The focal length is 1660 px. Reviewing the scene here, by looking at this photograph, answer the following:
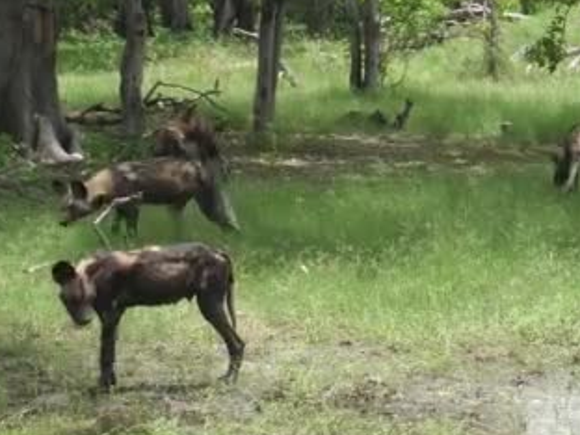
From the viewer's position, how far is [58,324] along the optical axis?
43.5 ft

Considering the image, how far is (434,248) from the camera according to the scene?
16.2m

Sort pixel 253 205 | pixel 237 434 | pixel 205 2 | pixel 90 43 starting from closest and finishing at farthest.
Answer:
pixel 237 434
pixel 253 205
pixel 90 43
pixel 205 2

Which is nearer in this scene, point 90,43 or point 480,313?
point 480,313

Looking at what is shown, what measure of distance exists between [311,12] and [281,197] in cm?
2737

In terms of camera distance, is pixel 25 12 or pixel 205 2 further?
pixel 205 2

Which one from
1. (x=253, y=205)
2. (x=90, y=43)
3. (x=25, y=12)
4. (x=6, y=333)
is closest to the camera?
(x=6, y=333)

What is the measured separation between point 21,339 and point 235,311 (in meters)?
1.70

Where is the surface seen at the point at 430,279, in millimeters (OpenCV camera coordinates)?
(1264, 562, 14897)

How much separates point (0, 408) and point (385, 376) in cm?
278

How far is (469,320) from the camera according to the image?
44.9 feet

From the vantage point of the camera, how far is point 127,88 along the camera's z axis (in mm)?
24016

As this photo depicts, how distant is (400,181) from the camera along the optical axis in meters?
21.4

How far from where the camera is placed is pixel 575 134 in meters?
20.1

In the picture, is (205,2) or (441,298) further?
(205,2)

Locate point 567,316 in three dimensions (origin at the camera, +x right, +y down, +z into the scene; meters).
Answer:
(2.34, 0.84, 13.85)

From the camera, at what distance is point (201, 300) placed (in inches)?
460

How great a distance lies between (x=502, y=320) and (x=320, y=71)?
79.5 ft

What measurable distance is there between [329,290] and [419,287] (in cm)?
83

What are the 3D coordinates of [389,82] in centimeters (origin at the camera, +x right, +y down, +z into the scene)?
(209, -284, 3480)

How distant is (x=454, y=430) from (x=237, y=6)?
36.3m

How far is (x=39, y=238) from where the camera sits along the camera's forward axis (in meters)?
16.6

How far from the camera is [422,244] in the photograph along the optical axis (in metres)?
16.4
